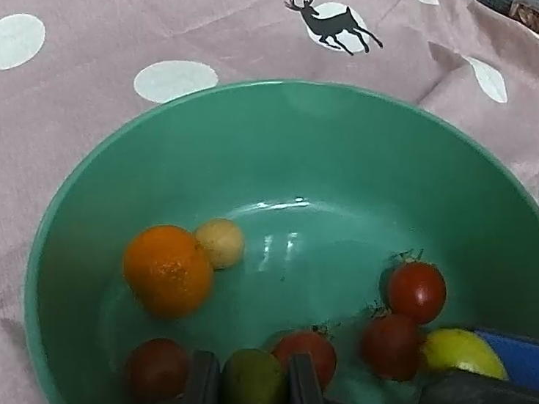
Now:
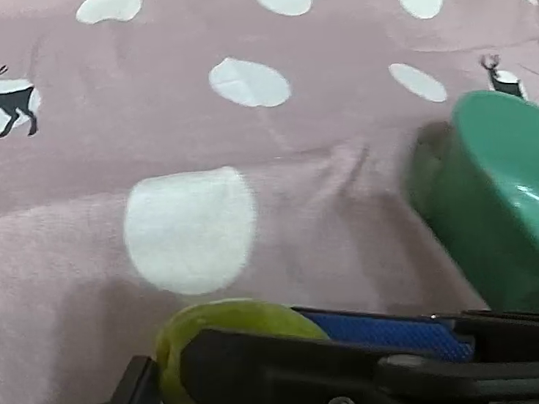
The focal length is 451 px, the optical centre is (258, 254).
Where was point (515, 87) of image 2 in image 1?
[345, 18]
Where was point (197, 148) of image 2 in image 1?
out of view
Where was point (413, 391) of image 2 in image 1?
on the gripper
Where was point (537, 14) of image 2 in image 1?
out of view
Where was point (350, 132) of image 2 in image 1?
hidden
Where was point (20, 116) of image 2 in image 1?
out of view
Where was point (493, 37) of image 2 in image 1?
out of view
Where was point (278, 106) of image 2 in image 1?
out of view
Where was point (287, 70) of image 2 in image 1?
out of view
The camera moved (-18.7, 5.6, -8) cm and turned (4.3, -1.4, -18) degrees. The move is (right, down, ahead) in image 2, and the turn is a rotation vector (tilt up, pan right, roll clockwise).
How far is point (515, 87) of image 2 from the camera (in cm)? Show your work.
In image 1: (345, 18)
Lens distortion: too large to triangulate
Estimated depth ≈ 52.8 cm
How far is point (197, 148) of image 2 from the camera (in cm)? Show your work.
In image 1: out of view, so can't triangulate
Estimated depth ≈ 28.1 cm
